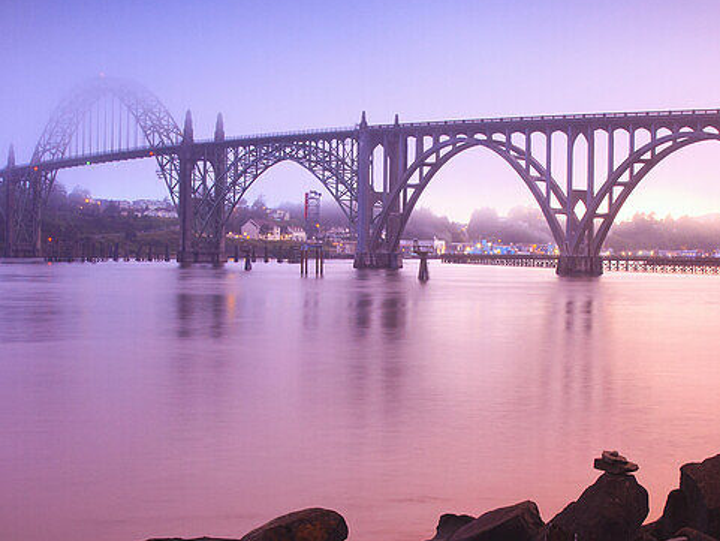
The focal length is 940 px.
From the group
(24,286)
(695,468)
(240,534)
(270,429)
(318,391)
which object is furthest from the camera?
(24,286)

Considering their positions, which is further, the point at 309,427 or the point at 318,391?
the point at 318,391

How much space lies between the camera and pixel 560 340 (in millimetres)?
25911

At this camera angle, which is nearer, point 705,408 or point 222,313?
point 705,408

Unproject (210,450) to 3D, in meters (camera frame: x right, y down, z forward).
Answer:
(-1.76, 2.18, 11.88)

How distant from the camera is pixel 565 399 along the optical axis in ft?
50.4

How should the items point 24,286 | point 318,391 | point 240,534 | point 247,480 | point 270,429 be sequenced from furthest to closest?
1. point 24,286
2. point 318,391
3. point 270,429
4. point 247,480
5. point 240,534

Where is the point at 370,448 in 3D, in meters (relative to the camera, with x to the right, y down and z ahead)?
(0.16, 2.20, 11.74)

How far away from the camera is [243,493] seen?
380 inches

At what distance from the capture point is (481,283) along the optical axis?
7621cm

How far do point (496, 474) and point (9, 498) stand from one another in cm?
482

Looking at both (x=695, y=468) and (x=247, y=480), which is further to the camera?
(x=247, y=480)

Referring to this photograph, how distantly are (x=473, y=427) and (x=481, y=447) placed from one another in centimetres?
137

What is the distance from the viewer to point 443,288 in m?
66.0

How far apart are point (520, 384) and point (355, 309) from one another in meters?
23.6

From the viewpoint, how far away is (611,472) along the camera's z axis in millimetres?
6213

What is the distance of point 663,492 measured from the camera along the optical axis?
9.08 m

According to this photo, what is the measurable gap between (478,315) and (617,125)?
39400 millimetres

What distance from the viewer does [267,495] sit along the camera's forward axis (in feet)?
31.3

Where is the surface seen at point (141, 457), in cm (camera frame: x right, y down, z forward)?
(-248, 218, 1153)

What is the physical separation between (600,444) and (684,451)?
104 centimetres

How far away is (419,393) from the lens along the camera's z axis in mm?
16456

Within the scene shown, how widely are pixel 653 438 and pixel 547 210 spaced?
6395cm
